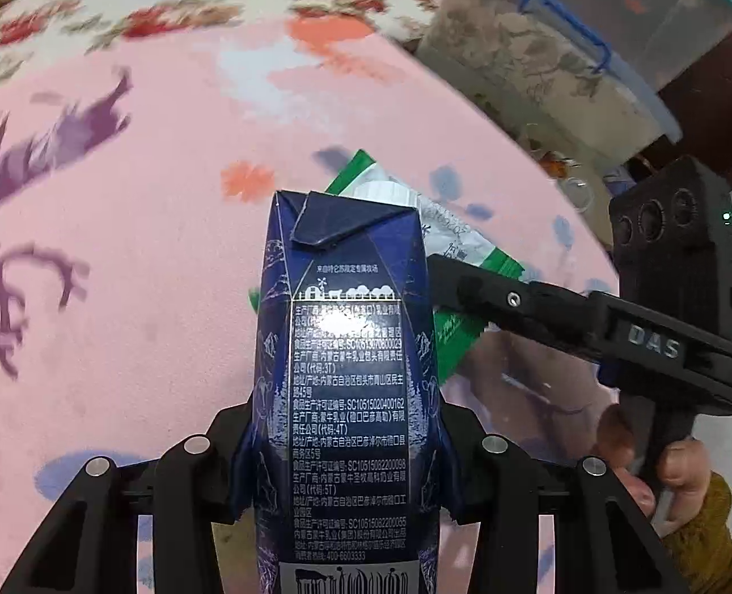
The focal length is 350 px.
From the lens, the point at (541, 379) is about 20 cm away.
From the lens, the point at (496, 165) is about 29 cm away.
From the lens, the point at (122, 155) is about 16 cm away.
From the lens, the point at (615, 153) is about 43 cm away.
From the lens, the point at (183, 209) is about 16 cm away.
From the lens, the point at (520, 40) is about 39 cm away.
